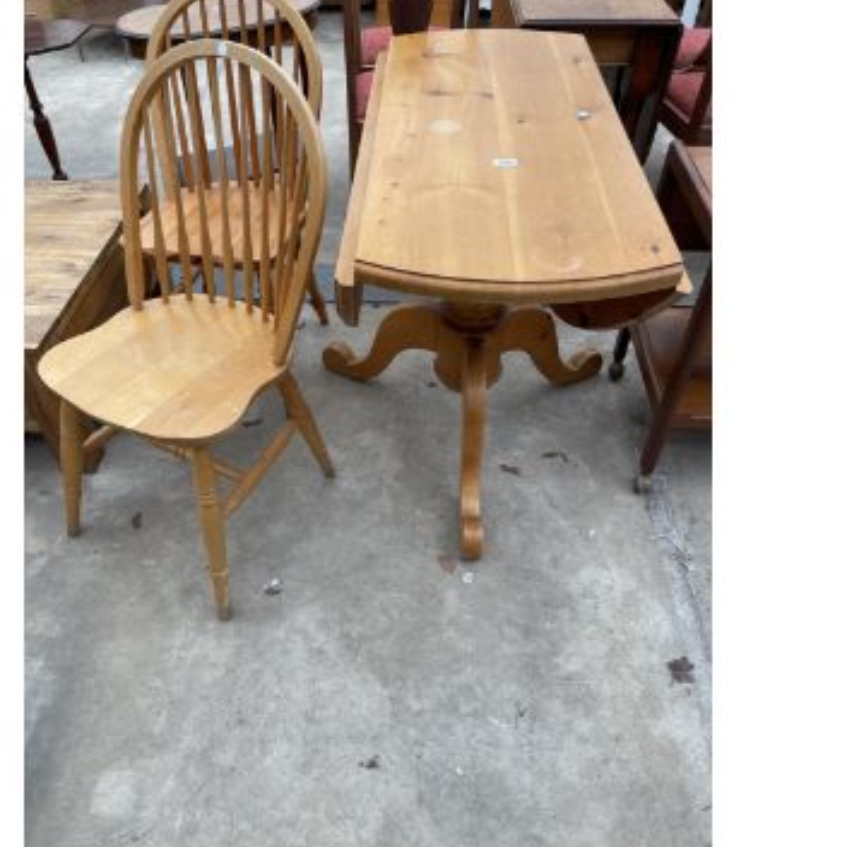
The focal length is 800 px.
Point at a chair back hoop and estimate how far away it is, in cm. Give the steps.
Pixel: (222, 184)
Edges: (200, 39), (280, 364)
Span in pixels = sqrt((280 - 200)^2 + (364 - 39)^2) = 335 px
Physical span ≈ 56.0 cm
Distance from the camera = focal length * physical span / span in pixels = 800 * 56.0 / 335 = 133.7 cm
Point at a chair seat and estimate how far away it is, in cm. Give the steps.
Pixel: (167, 369)
Edges: (44, 378), (285, 366)
Span in pixels = sqrt((285 - 44)^2 + (378 - 366)^2) = 241 px
Physical span ≈ 38.1 cm
Distance from the camera = focal length * physical span / span in pixels = 800 * 38.1 / 241 = 126.5 cm
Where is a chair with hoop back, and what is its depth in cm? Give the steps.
Pixel: (232, 261)
Edges: (222, 617), (237, 44)
Span in pixels = sqrt((237 - 222)^2 + (617 - 44)^2) = 573 px
Physical span ≈ 93.1 cm
Distance from the camera = focal length * physical span / span in pixels = 800 * 93.1 / 573 = 130.0 cm
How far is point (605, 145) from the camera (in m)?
1.28
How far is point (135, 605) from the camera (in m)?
1.43
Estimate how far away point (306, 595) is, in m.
1.44
